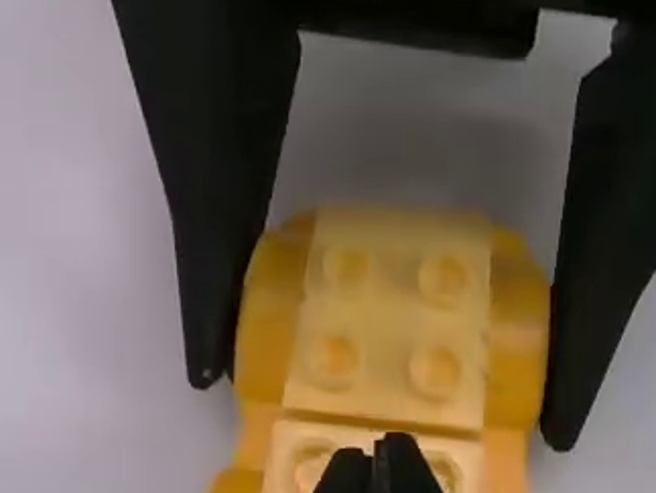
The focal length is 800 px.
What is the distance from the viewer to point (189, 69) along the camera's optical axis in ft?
0.413

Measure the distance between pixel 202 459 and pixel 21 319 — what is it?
53 mm

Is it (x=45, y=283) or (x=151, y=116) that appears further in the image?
(x=45, y=283)

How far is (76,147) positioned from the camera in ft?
0.661

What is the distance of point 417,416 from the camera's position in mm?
128

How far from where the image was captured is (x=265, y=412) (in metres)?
0.144

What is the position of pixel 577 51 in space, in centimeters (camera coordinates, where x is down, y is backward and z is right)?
(-5.3, -21.1, 6.8)

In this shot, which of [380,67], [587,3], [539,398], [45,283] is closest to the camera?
[587,3]

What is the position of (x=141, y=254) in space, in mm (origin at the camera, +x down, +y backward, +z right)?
(2, -187, -43)

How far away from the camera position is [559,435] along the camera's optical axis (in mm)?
143

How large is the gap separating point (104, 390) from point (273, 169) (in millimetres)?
59

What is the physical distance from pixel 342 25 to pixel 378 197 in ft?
0.151

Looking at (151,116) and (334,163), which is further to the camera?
(334,163)

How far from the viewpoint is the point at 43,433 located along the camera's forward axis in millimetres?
168

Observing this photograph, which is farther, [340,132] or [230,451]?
[340,132]

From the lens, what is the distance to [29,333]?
0.178 meters

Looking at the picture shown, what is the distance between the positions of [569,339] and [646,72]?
47 mm

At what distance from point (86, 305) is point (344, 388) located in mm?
77

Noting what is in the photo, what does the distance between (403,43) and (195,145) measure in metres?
0.060

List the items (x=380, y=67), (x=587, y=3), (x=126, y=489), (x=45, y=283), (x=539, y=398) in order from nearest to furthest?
(x=587, y=3), (x=539, y=398), (x=126, y=489), (x=45, y=283), (x=380, y=67)

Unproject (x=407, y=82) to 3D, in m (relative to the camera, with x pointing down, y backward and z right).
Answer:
(-0.044, -0.208, 0.021)

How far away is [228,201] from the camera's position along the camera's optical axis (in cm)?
13.5

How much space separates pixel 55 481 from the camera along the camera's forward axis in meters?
0.163
